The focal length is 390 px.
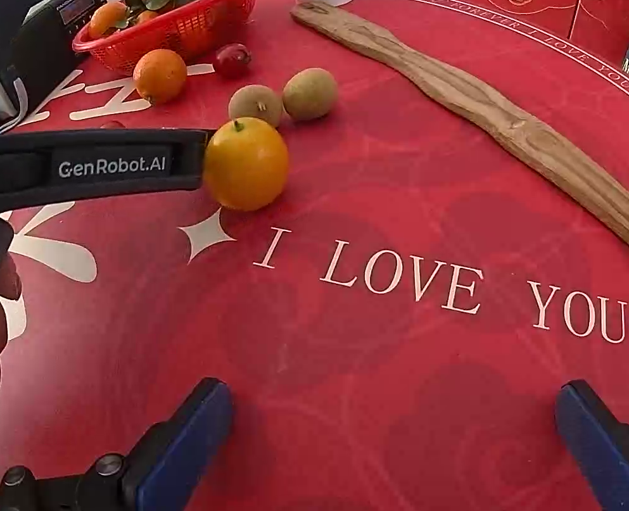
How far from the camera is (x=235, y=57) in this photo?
21.8cm

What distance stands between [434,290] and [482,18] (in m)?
0.256

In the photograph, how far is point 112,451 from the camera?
114 mm

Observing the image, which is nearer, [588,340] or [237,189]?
[588,340]

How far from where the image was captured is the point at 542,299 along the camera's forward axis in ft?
0.385

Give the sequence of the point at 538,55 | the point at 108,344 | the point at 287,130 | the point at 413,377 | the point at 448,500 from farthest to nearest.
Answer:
the point at 538,55 > the point at 287,130 > the point at 108,344 > the point at 413,377 > the point at 448,500

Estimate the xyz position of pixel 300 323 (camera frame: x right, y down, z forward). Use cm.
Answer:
(-0.5, 2.3, 12.9)

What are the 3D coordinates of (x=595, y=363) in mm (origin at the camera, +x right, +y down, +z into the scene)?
(91, 36, 100)

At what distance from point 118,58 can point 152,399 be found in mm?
240

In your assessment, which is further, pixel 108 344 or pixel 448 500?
pixel 108 344

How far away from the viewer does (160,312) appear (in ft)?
0.465

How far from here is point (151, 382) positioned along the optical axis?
126 millimetres

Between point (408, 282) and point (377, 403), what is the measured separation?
0.043 m

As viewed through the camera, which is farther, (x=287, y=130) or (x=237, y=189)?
(x=287, y=130)

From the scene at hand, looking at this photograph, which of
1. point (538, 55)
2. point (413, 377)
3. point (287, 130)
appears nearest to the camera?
point (413, 377)

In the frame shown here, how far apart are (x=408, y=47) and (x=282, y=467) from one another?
227 mm

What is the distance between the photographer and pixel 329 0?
0.281 m

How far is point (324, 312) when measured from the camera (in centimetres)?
13.0

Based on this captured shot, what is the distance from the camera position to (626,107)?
172 millimetres

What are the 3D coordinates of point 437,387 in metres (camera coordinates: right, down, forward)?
(0.036, 0.040, 0.109)

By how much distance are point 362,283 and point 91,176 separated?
0.094 meters

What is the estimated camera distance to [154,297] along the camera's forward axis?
0.146 metres

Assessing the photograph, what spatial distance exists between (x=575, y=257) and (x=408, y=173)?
0.077m
